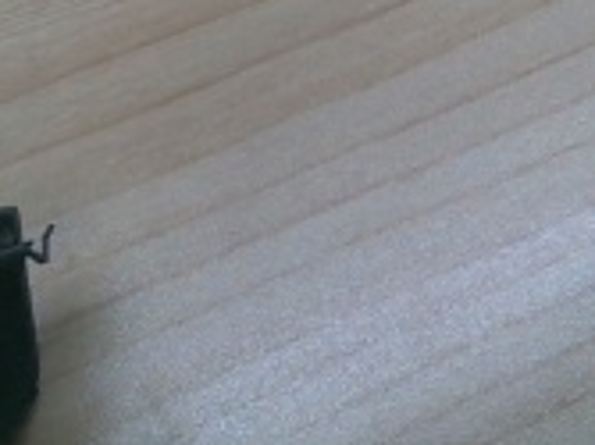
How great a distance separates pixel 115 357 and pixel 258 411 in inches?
0.79

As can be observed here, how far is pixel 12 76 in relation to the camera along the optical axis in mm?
121

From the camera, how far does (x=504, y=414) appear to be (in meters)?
0.099

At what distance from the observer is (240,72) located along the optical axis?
0.120m

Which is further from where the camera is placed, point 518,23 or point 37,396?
point 518,23

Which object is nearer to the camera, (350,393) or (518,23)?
(350,393)

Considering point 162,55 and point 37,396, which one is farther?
point 162,55

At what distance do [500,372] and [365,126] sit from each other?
41 millimetres

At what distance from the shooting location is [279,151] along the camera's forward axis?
0.114 meters

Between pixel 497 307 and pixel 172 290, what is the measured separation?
0.044 m

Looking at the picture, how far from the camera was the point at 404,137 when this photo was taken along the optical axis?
115 mm

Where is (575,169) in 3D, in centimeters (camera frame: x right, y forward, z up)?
(4.1, 11.3, 0.8)

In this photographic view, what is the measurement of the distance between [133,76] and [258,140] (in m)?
0.023

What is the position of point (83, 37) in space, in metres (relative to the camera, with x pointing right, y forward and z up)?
(-0.034, 0.123, 0.030)

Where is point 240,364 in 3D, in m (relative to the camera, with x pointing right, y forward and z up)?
(-0.007, 0.102, -0.019)

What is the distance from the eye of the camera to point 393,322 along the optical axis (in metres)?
0.104

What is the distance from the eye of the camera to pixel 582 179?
0.112 m

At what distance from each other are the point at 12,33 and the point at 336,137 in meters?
0.055

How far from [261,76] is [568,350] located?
0.197 feet

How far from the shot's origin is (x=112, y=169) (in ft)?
0.373

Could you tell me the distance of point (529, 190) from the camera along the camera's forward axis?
0.111 metres
